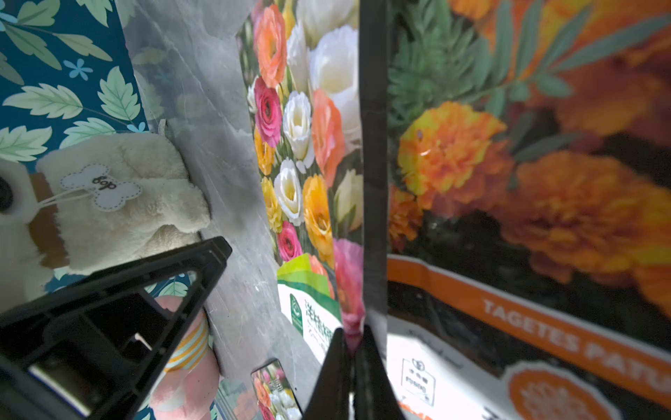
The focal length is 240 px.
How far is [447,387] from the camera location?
0.09 metres

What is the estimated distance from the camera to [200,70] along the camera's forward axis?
0.611ft

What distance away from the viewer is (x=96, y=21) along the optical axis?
360mm

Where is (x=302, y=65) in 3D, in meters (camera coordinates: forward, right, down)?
(0.095, -0.016, -0.053)

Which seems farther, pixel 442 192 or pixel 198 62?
pixel 198 62

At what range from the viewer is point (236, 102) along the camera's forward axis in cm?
15.6

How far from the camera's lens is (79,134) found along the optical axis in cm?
36.3

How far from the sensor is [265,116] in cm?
13.0

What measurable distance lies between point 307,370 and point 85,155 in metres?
0.28

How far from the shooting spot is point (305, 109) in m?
0.10

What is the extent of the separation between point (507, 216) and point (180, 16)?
10.22 inches

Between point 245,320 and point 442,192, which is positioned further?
point 245,320

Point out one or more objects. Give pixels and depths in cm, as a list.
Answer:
- orange packet (508, 181): 6.2 cm
- rose packet (301, 145): 10.8 cm

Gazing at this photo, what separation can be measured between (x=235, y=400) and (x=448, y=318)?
44.1 cm

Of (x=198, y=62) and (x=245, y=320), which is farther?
(x=245, y=320)

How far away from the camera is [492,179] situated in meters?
0.06

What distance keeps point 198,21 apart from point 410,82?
0.594 feet

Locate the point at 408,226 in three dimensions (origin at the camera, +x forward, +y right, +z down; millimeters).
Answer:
(86, 24, 7)
